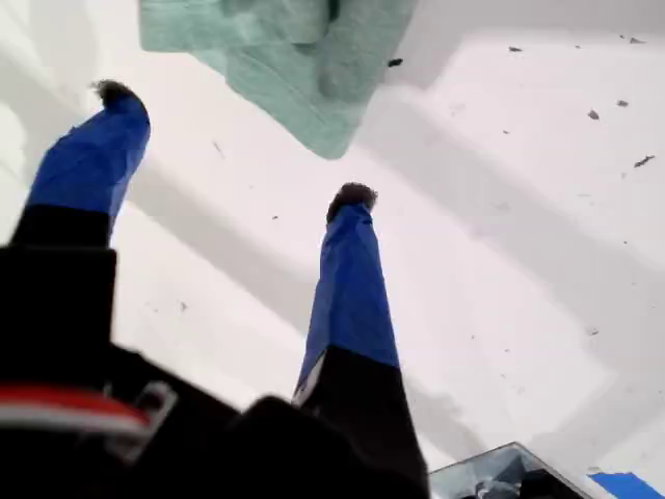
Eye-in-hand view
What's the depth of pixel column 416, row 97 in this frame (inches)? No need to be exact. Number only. 8
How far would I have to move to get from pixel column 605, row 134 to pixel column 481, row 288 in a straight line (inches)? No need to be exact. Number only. 4
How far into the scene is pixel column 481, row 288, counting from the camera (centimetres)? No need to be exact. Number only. 25
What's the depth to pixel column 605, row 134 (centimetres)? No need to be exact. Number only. 18
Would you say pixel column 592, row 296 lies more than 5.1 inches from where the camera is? yep
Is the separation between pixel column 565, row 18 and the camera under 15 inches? yep
